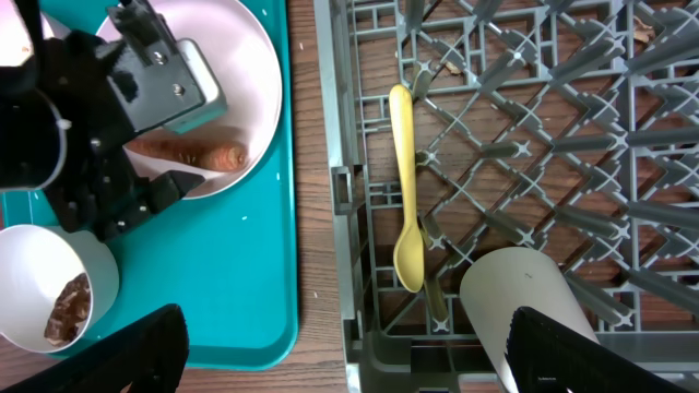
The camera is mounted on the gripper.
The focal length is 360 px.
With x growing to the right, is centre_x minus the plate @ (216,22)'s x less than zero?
no
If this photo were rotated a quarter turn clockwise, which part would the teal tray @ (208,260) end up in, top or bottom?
top
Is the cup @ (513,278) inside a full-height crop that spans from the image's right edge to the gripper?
yes
